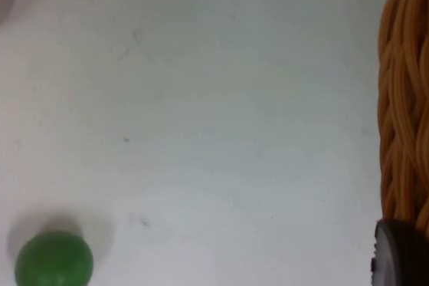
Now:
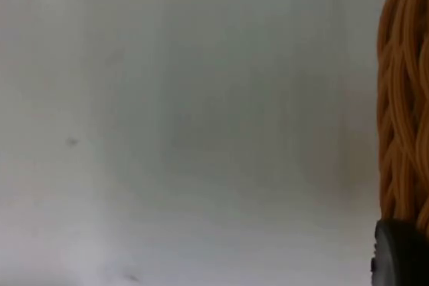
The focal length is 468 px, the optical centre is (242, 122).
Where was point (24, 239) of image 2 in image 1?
[90, 188]
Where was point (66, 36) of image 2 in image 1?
[129, 82]
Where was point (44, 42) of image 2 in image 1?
[117, 84]
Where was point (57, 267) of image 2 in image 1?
[104, 207]
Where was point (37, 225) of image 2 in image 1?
[97, 181]
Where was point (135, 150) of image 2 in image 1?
[156, 150]
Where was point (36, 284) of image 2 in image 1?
[91, 214]
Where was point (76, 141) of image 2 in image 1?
[125, 140]
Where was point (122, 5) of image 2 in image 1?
[161, 69]
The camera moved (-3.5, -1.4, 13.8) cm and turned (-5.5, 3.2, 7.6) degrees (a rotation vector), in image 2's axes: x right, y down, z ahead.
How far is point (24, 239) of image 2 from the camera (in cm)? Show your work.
In image 1: (90, 188)
Lens distortion: small
Corrected for the turn = (90, 188) rotated by (5.5, -3.2, -7.6) degrees = (70, 165)
Parallax in y = 165 - 239 = -74 px
Pixels from centre = 165 - 122 = 43 px
Depth = (focal length * move down - pixels from centre * move ahead) / parallax = (468 * (-1.4) - 43 * 13.8) / (-74) = (-655.2 - 593.4) / (-74) = -1248.6 / (-74) = 16.9 cm
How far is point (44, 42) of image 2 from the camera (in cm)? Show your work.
In image 1: (117, 84)
Lens distortion: small
Corrected for the turn = (117, 84) rotated by (5.5, -3.2, -7.6) degrees = (80, 57)
Parallax in x = 80 - 44 = 36 px
Pixels from centre = 80 - 242 = -162 px
Depth = (focal length * move right - pixels from centre * move ahead) / parallax = (468 * (-3.5) - (-162) * 13.8) / 36 = (-1638 - (-2235.6)) / 36 = 597.6 / 36 = 16.6 cm
